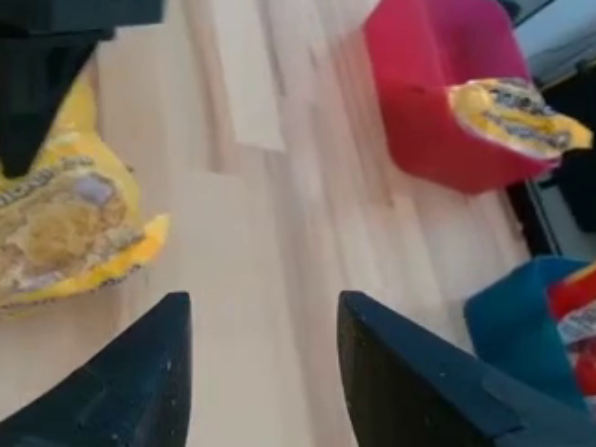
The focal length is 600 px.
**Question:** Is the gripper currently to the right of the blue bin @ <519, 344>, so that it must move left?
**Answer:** no

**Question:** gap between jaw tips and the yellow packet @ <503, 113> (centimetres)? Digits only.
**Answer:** 39.4

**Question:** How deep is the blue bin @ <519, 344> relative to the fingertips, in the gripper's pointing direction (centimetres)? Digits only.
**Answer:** 24.1

